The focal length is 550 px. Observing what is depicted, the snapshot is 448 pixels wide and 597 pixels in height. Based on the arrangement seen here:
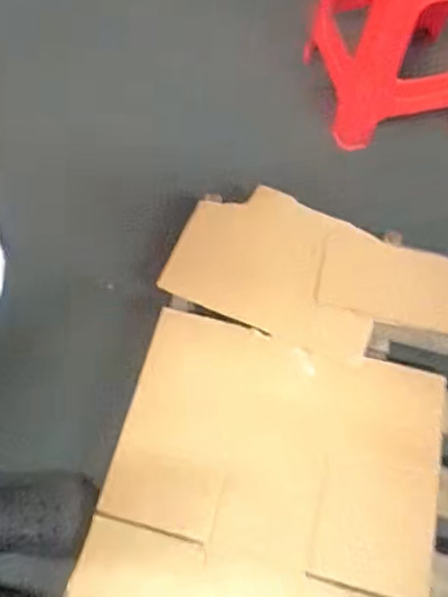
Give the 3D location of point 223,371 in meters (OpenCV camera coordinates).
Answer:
(-0.001, 0.137, 1.067)

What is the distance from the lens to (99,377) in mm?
1226

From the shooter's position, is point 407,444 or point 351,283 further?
point 351,283

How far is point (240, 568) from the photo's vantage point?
0.96 meters

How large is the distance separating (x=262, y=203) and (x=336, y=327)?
1.017 ft

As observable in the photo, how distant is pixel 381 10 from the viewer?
113.5 centimetres

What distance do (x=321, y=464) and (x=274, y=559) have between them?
0.557 feet

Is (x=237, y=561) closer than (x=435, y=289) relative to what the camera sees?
Yes

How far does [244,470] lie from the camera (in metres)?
1.01

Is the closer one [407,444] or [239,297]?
[407,444]

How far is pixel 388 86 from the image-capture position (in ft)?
4.04

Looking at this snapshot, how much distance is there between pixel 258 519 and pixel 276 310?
37.5 centimetres

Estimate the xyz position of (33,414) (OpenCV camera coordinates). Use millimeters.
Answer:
(-401, 241, 1184)

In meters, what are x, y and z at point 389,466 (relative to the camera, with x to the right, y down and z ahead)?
(0.281, 0.282, 0.966)

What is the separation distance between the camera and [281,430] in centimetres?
102.7

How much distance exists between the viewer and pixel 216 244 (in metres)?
1.16

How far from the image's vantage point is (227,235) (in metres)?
1.16

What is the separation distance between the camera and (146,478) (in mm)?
998

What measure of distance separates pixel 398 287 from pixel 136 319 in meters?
0.57

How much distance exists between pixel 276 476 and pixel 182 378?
9.52 inches

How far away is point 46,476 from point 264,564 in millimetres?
467
